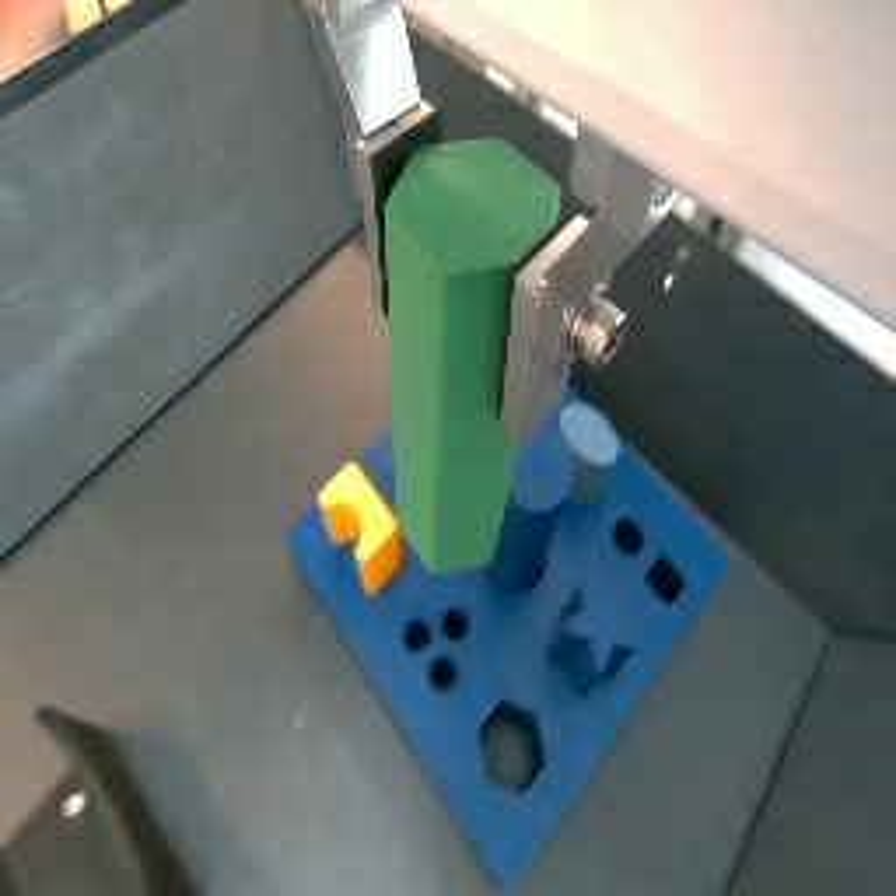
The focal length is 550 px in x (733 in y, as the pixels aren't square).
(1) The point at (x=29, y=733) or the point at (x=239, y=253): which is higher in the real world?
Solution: the point at (x=239, y=253)
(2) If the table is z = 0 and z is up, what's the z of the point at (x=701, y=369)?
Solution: 8.6 centimetres
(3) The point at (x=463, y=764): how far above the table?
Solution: 5.0 centimetres
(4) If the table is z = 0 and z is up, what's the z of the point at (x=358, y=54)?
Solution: 34.7 centimetres
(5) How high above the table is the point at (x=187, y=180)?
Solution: 8.0 centimetres
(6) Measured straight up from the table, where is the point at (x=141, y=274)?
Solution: 6.0 centimetres
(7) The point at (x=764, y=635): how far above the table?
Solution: 0.0 centimetres
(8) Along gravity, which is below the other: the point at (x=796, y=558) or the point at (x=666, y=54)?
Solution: the point at (x=796, y=558)
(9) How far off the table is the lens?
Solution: 42.0 centimetres
